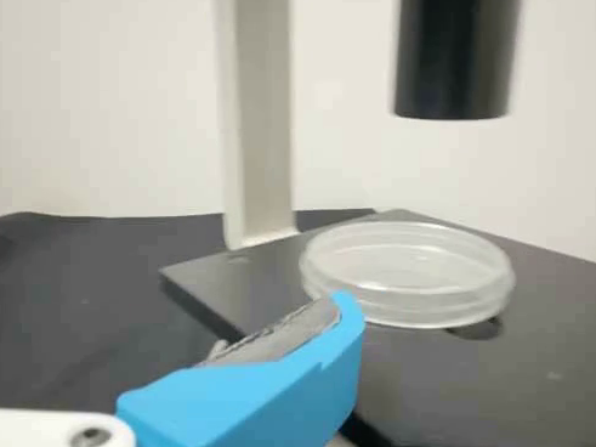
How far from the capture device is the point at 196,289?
0.22 meters

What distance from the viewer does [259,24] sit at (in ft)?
0.94

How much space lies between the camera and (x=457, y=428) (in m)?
0.14

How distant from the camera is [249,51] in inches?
11.24

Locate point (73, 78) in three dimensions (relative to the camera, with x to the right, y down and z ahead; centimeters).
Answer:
(-33.9, -21.8, 80.4)

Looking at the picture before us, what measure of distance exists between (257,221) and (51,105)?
25.21 inches

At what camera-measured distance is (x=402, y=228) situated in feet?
0.87

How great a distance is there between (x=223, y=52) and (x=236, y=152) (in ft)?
0.17

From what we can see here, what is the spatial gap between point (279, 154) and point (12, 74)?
0.66m

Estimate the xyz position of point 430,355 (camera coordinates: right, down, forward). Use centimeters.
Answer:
(4.4, 4.4, 17.7)

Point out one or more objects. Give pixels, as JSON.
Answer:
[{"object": "petri dish", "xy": [406, 272]}]

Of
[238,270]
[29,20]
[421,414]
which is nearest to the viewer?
[421,414]

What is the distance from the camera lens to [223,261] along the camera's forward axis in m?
0.25

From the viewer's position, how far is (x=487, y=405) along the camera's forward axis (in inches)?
6.05

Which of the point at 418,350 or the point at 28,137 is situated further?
the point at 28,137

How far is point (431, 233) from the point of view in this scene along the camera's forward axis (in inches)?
10.27

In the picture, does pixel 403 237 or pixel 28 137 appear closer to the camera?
pixel 403 237

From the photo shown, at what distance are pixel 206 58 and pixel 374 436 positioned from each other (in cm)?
75.4
